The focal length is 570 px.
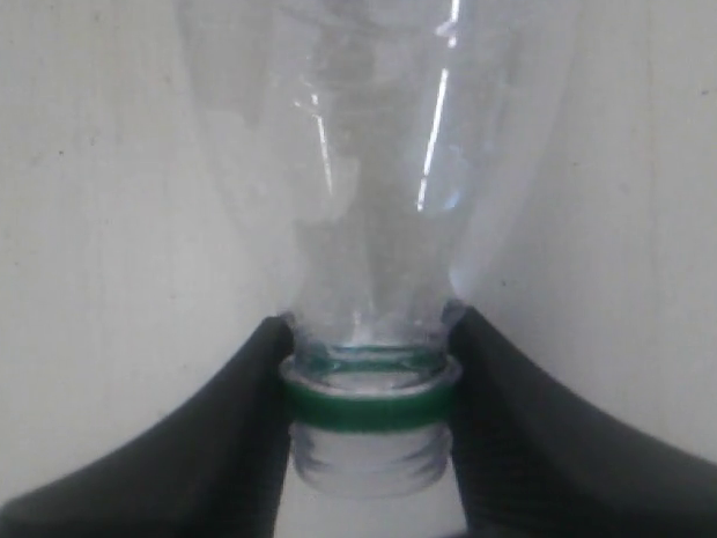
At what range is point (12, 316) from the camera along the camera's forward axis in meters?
0.188

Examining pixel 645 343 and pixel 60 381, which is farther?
pixel 60 381

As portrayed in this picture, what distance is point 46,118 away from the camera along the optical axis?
6.97 inches

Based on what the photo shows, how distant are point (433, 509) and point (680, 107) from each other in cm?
10.6

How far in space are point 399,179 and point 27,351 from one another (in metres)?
0.136

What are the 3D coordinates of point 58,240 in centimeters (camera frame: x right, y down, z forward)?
(-9.3, -0.9, 17.8)

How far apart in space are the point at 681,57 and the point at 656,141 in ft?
0.057

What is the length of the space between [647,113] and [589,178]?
0.017 metres

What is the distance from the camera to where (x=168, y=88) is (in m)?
0.161

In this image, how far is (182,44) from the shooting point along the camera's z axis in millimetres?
157

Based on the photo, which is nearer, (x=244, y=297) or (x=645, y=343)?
(x=645, y=343)

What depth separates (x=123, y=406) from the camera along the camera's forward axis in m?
0.172

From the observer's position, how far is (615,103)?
120 mm

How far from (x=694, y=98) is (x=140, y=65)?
14.1 cm

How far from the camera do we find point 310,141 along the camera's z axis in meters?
0.138

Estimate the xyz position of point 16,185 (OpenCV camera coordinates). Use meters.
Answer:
(-0.110, -0.027, 0.184)

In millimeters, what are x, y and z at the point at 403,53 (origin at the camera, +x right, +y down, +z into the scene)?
(10, -50, 130)

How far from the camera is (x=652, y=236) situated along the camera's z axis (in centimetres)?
12.0

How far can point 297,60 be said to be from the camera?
0.138 meters

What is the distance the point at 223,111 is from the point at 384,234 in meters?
0.055

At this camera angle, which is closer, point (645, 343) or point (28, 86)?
point (645, 343)
